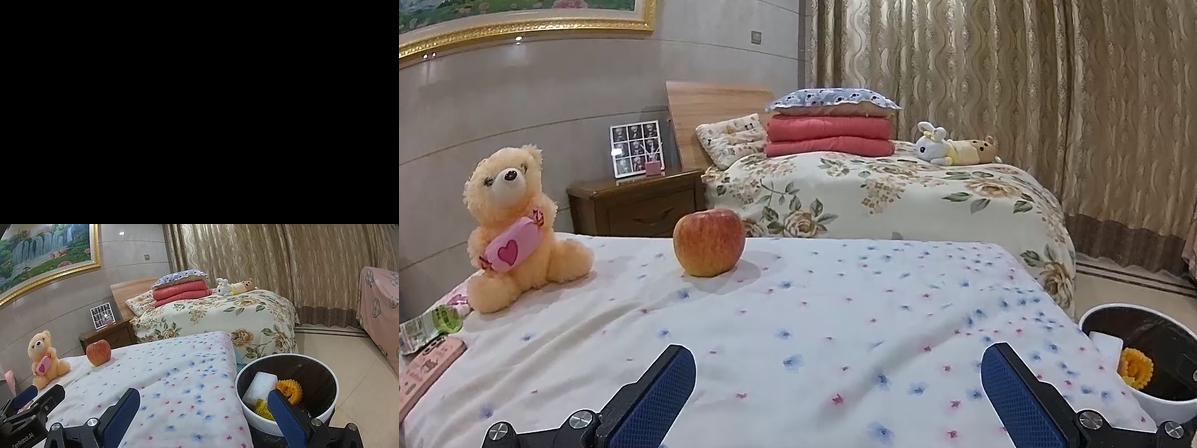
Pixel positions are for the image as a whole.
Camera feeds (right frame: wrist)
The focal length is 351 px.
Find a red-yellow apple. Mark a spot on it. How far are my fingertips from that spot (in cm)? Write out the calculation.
Where the fingertips would meet: pixel (834, 337), depth: about 13.1 cm
Red-yellow apple: pixel (709, 241), depth: about 37.8 cm
Forward = object depth - fingertip depth = 37.8 - 13.1 = 24.7 cm
Right of the fingertips: about -14.2 cm
Down from the fingertips: about -4.1 cm
Total distance = sqrt(forward^2 + right^2 + down^2) = sqrt(24.7^2 + (-14.2)^2 + (-4.1)^2) = 28.8 cm
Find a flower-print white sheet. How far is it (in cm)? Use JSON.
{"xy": [829, 327], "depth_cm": 30.4}
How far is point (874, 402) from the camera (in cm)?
21.6
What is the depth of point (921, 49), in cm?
190.3
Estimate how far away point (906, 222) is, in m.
1.046
